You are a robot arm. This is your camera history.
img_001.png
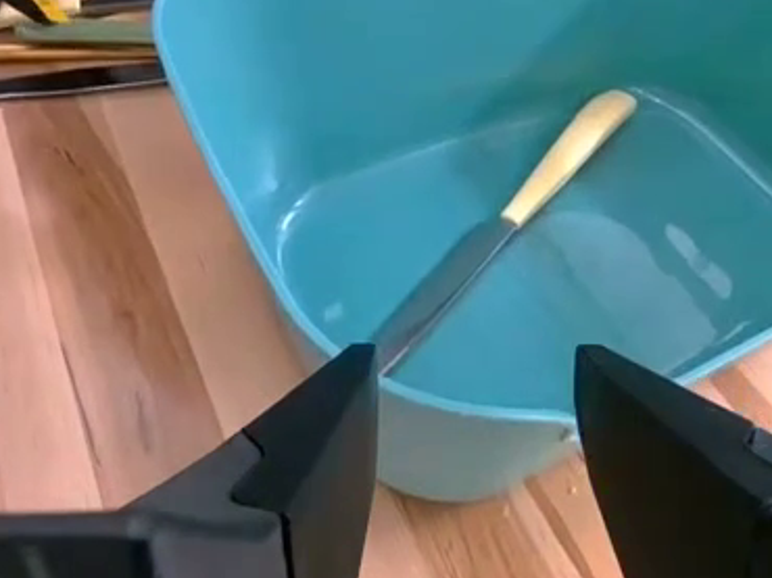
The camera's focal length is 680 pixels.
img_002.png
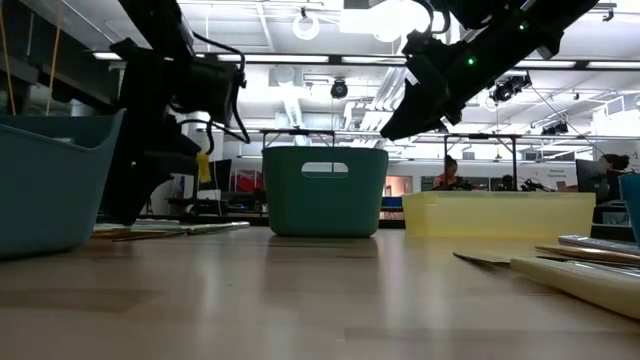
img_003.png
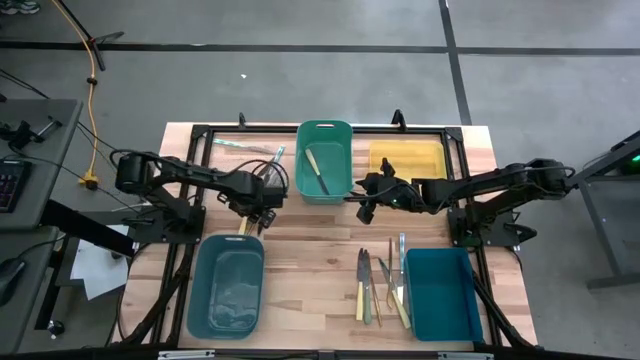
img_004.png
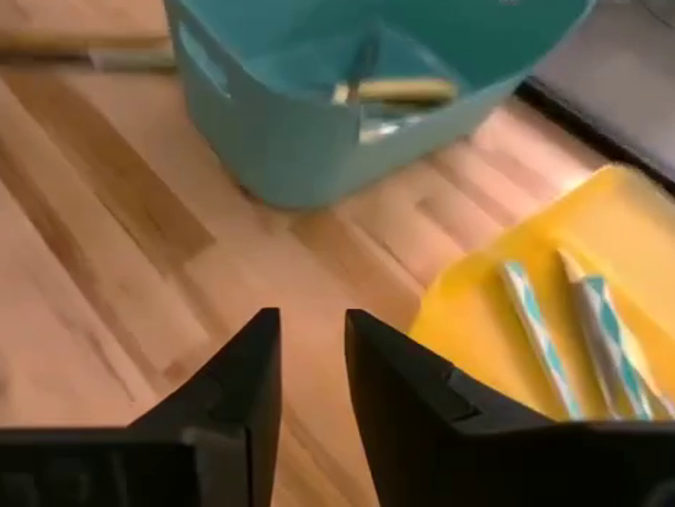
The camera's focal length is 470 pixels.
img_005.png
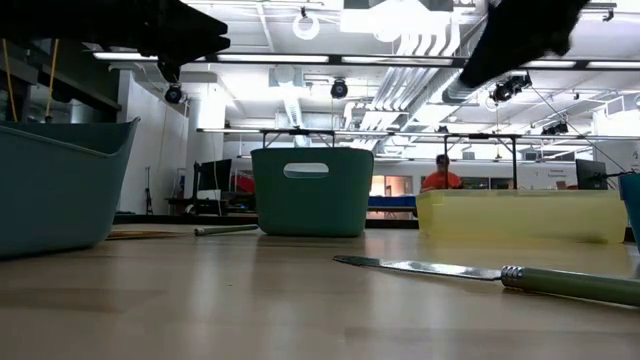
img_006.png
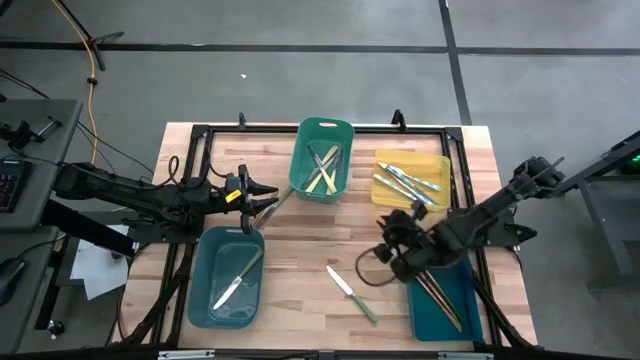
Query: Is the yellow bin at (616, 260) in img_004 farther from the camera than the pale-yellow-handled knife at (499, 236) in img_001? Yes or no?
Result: Yes
